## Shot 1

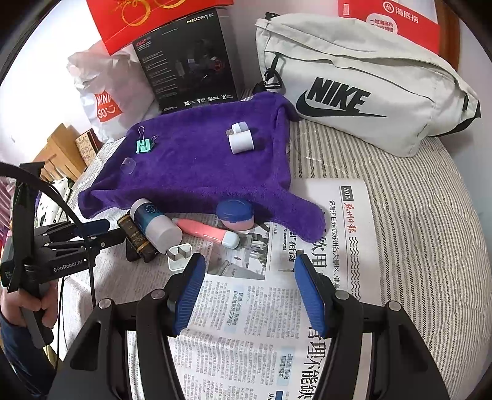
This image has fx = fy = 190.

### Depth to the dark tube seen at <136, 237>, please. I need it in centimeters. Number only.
19

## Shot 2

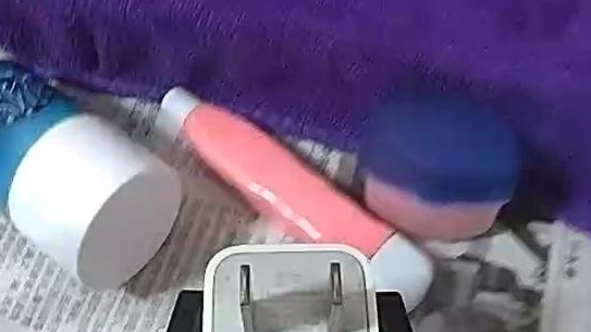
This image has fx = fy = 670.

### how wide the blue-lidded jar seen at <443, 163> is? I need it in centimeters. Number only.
4

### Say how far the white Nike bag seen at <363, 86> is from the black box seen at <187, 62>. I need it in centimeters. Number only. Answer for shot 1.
34

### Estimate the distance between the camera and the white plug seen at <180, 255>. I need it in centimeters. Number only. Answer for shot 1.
17

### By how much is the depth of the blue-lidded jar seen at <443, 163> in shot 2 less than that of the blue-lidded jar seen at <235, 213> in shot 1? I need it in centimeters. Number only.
4

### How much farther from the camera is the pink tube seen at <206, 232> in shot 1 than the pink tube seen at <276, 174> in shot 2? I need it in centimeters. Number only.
3

